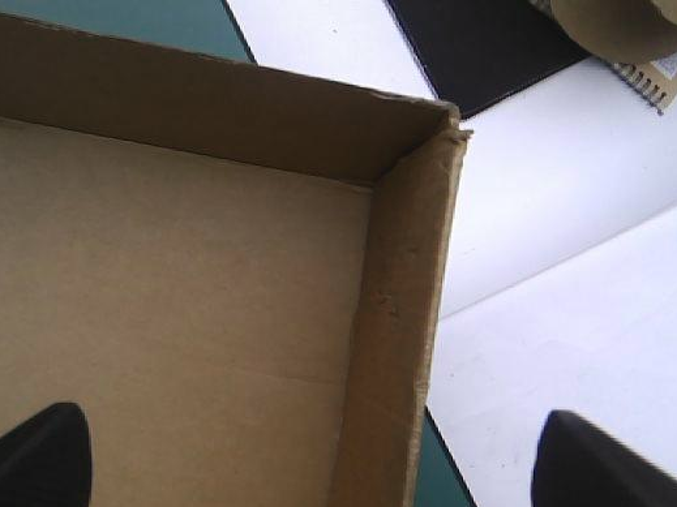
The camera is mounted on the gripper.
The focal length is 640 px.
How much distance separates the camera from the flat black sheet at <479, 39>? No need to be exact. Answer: Estimated at 455 millimeters.
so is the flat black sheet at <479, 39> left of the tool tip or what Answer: no
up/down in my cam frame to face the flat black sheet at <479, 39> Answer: I'd say up.
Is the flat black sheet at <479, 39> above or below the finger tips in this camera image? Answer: The flat black sheet at <479, 39> appears above the finger tips in the camera image.
